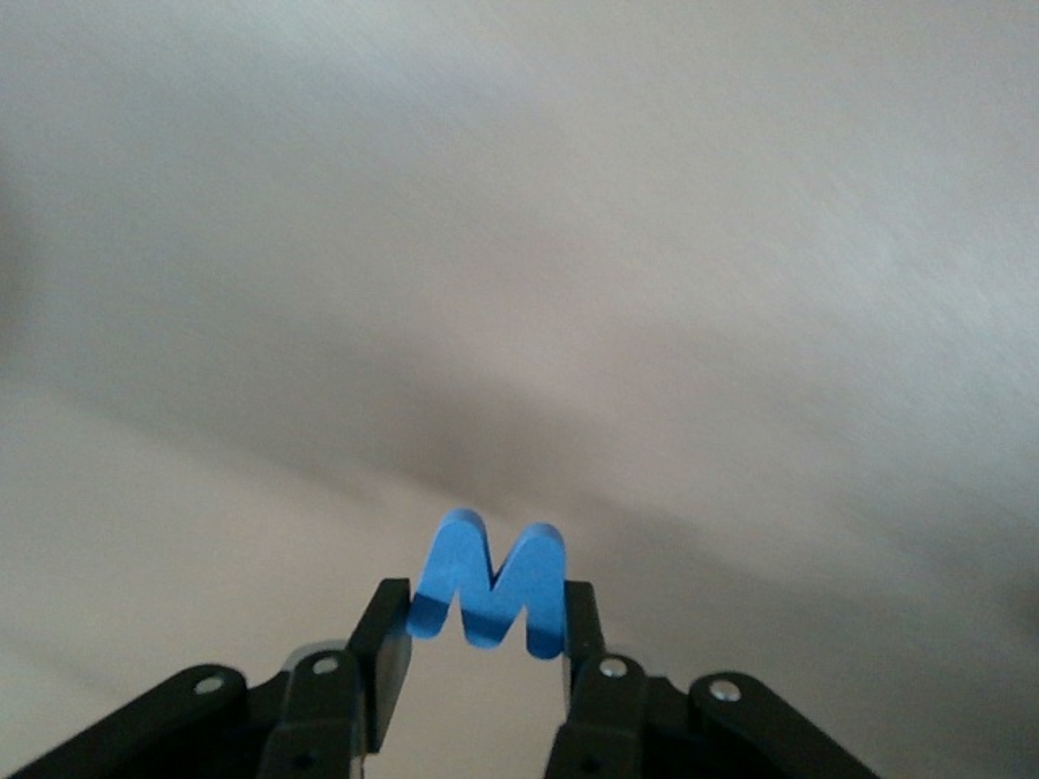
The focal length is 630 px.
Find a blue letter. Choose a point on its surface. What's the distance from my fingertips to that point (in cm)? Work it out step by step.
Where the fingertips would meet: at (485, 634), depth ≈ 16.4 cm
Blue letter: at (531, 576), depth ≈ 13.9 cm
Forward = object depth - fingertip depth = 13.9 - 16.4 = -2.5 cm
Right of the fingertips ≈ 1.2 cm
Down from the fingertips ≈ -2.2 cm
Distance = √(forward² + right² + down²) = √((-2.5)² + 1.2² + (-2.2)²) = 3.5 cm
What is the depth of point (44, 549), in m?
0.254
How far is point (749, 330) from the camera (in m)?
0.188
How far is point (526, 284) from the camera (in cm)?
19.4
